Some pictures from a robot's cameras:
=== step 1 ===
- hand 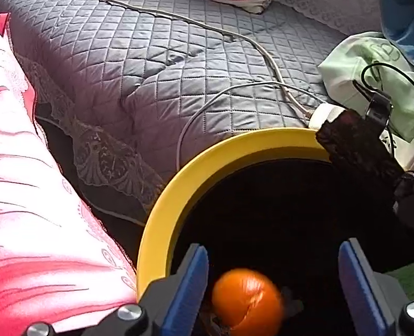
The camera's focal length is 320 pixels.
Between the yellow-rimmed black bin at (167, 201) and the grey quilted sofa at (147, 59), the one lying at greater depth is the grey quilted sofa.
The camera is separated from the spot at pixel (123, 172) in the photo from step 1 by 55.3 centimetres.
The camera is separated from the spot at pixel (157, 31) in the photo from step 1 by 57.9 centimetres.
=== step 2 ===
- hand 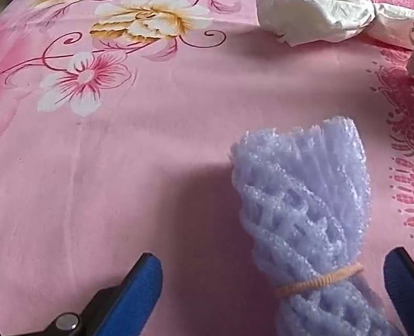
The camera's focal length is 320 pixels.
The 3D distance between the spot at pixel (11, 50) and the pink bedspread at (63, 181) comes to 16.1 centimetres.
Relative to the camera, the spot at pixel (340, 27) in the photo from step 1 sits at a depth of 75.1 centimetres.
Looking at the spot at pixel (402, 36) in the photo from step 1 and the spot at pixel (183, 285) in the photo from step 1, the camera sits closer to the spot at pixel (183, 285) in the photo from step 1.
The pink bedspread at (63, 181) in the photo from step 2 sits 15.2 centimetres from the camera.
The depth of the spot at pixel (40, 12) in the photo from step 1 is 60.8 centimetres.
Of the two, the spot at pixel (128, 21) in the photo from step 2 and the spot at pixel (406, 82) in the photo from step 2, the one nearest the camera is the spot at pixel (406, 82) in the photo from step 2.
